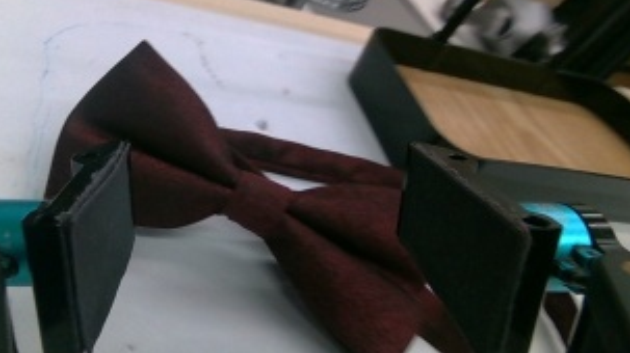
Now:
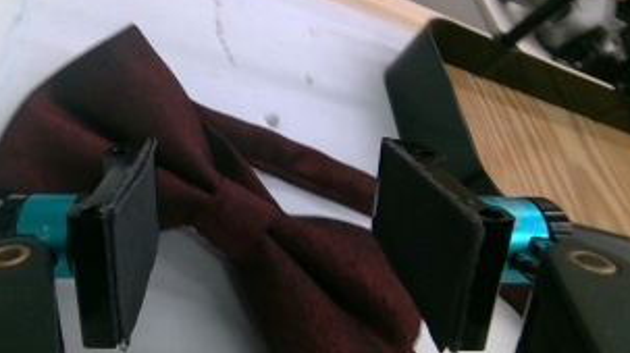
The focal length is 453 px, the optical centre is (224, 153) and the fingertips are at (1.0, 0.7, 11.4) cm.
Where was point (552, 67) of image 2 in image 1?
[485, 55]
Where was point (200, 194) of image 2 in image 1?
[222, 189]
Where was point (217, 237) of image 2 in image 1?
[246, 222]
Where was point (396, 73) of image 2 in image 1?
[356, 78]
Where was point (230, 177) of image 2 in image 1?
[248, 170]
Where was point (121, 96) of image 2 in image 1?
[144, 111]
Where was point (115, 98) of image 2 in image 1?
[139, 113]
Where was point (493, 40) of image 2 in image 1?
[428, 39]
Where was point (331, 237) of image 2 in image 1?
[344, 205]
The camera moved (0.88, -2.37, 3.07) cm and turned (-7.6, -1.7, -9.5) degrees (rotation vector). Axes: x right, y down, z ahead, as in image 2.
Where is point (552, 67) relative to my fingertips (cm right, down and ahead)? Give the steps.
Match in image 1: (485, 55)
Lens distortion: small
Corrected for the turn = (485, 55) rotated by (7.6, 1.7, 9.5) degrees = (531, 36)
Parallax in y = 36 - 67 = -31 px
Pixels from centre = 36 - 153 = -117 px
Depth = (focal length * move down - pixels from centre * move ahead) / parallax = (453 * (-2.37) - (-117) * 3.07) / (-31) = (-1073.61 - (-359.19)) / (-31) = -714.42 / (-31) = 23.0 cm
Right of the camera = (x - centre x) * depth / focal length = (552 - 224) * 23.0 / 453 = 16.7 cm
Down from the camera = (y - centre y) * depth / focal length = (67 - 153) * 23.0 / 453 = -4.4 cm
From the fingertips = (right, down, depth) - fingertips = (16.7, -4.4, 23.0) - (1.0, 0.7, 11.4) = (15.7, -5.1, 11.6) cm
Between the fingers? no
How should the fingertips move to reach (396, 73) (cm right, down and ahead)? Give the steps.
Match in image 1: (356, 78)
Lens distortion: small
Corrected for the turn = (356, 78) rotated by (7.6, 1.7, 9.5) degrees = (391, 39)
Parallax in y = 39 - 73 = -34 px
Pixels from centre = 39 - 153 = -114 px
Depth = (focal length * move down - pixels from centre * move ahead) / parallax = (453 * (-2.37) - (-114) * 3.07) / (-34) = (-1073.61 - (-349.98)) / (-34) = -723.63 / (-34) = 21.3 cm
Right of the camera = (x - centre x) * depth / focal length = (396 - 224) * 21.3 / 453 = 8.1 cm
Down from the camera = (y - centre y) * depth / focal length = (73 - 153) * 21.3 / 453 = -3.8 cm
From the fingertips = (right, down, depth) - fingertips = (8.1, -3.8, 21.3) - (1.0, 0.7, 11.4) = (7.1, -4.5, 9.9) cm
Between the fingers? no
